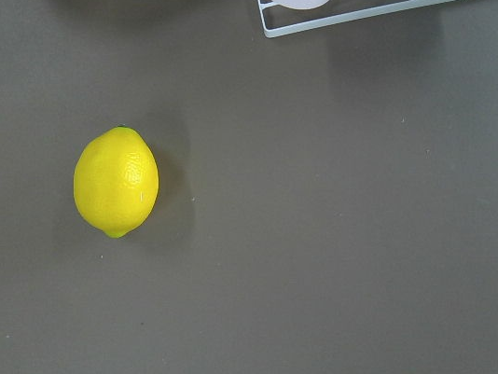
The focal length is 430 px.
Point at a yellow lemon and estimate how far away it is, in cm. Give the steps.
Location: (117, 181)
Edges: (89, 143), (142, 222)
Apparent span = √((142 - 89)² + (222 - 143)²) = 95 px
True span ≈ 7.7 cm
Distance = focal length · true span / apparent span = 430 · 7.7 / 95 = 34.9 cm
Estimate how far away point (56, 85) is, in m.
0.416
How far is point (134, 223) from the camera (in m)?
0.352
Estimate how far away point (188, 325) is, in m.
0.376
